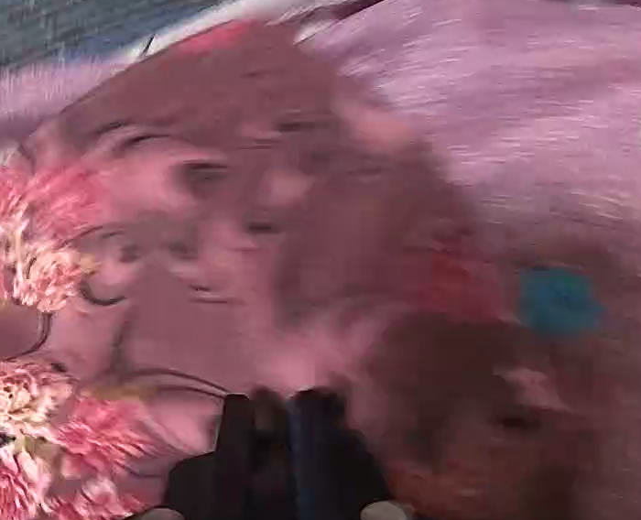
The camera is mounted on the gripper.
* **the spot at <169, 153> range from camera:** 0.143 meters
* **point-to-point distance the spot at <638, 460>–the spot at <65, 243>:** 0.159 meters
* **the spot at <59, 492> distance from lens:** 0.121 meters
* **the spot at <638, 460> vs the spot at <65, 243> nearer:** The spot at <638, 460>
